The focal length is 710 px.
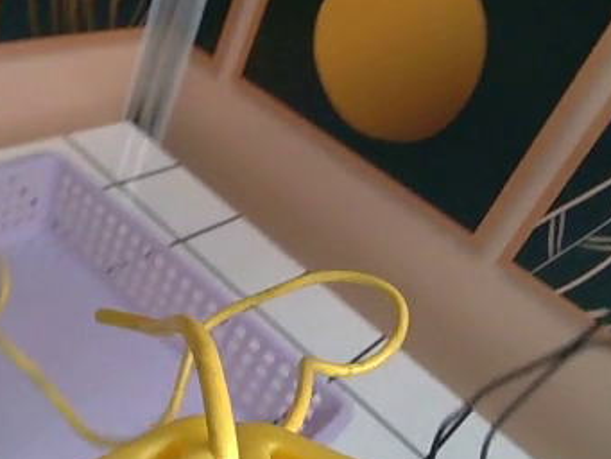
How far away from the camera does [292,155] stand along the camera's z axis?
0.788 metres

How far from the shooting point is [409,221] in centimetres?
73.4

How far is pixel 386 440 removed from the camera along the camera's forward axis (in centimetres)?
60.3

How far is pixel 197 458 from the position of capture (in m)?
0.080

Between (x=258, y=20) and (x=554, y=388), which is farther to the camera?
(x=258, y=20)

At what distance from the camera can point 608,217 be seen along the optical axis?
2.075 feet

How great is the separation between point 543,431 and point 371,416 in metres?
0.201

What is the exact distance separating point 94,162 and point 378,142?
11.90 inches

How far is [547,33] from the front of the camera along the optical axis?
2.010 ft

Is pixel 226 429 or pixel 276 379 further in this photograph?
pixel 276 379

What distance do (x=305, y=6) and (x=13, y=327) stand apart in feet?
1.405

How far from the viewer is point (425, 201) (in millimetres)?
719

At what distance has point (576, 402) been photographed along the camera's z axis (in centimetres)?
69.2

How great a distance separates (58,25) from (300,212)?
0.328m

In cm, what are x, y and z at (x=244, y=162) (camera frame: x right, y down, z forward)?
(-7.3, -7.9, 82.8)

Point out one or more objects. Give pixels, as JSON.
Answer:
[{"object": "yellow cable", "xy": [221, 386]}]

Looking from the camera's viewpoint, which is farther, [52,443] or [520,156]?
[520,156]

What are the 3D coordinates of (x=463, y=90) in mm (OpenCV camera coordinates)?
(142, -128, 666)
